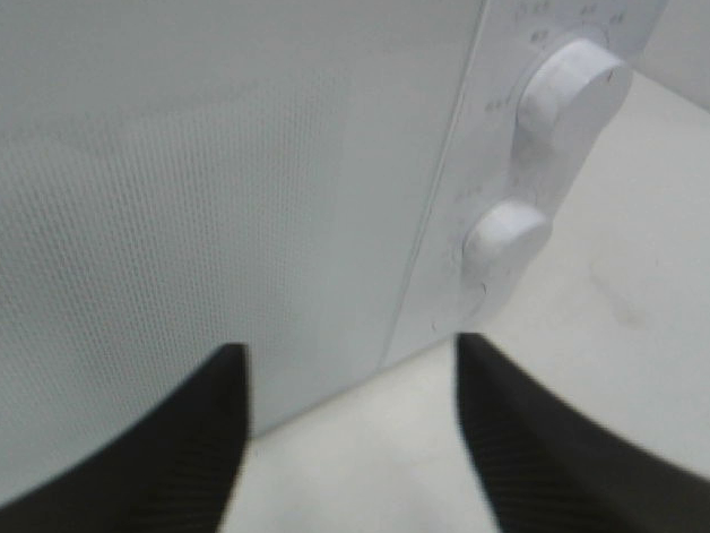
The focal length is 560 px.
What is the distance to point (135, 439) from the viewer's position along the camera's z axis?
83 mm

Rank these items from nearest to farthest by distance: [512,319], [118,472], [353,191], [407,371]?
[118,472], [353,191], [407,371], [512,319]

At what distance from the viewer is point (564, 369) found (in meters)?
0.348

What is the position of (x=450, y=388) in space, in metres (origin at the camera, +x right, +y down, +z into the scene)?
(0.055, 0.070, 0.325)

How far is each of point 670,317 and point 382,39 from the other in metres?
0.335

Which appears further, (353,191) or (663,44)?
(663,44)

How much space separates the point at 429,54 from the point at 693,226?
0.393 m

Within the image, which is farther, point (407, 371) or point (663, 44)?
point (663, 44)

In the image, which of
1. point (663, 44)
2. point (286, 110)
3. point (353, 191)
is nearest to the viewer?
point (286, 110)

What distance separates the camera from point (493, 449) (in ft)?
0.324

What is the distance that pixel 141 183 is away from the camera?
126mm

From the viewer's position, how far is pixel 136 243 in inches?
5.41

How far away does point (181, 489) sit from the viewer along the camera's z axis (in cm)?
7.9

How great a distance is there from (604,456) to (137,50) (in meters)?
0.104

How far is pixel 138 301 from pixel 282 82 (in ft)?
0.230

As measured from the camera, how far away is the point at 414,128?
169mm

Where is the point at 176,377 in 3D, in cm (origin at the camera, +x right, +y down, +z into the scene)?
(-5.8, 3.6, 18.5)

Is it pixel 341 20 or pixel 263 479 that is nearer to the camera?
pixel 341 20

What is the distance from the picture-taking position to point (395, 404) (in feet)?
1.032

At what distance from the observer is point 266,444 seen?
0.292 metres

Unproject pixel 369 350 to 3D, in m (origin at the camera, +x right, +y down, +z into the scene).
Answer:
(0.007, 0.040, 0.267)

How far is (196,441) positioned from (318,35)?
0.091 m

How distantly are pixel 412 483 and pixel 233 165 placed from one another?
0.207 meters
